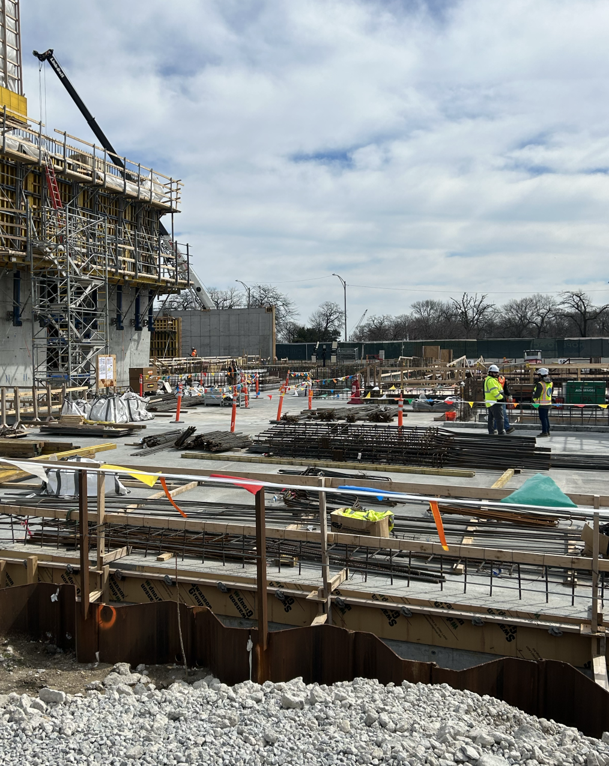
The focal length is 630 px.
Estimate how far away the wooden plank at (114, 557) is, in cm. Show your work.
Edge pixels: (101, 560), (130, 549)
Real span ~ 38.3 cm
Span in the image = sqrt((130 - 101)**2 + (560 - 549)**2) = 31 px
Distance from the camera = focal length * real span / span in the image = 630 * 38.3 / 31 = 778.4 cm
